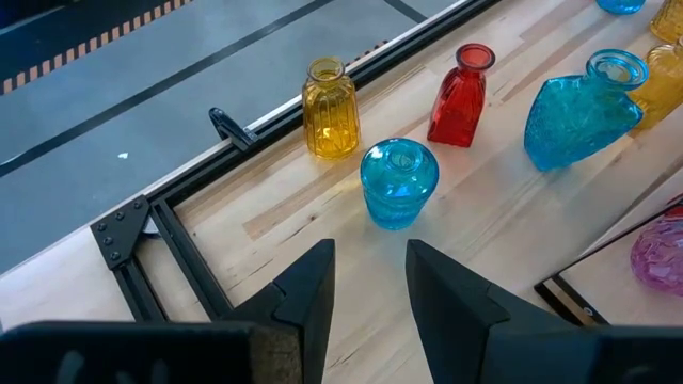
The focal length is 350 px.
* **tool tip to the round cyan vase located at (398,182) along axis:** 18.2 cm
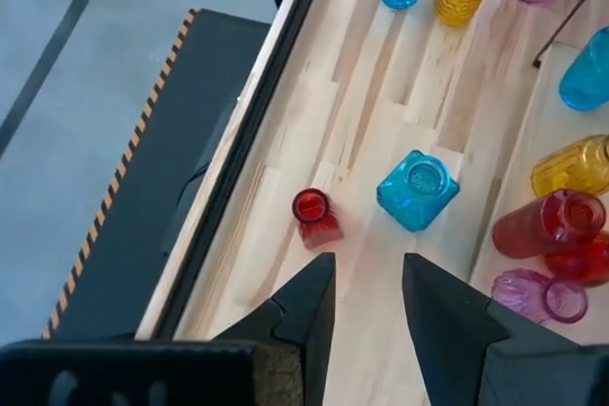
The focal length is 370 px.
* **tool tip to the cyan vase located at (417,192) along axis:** 24.3 cm
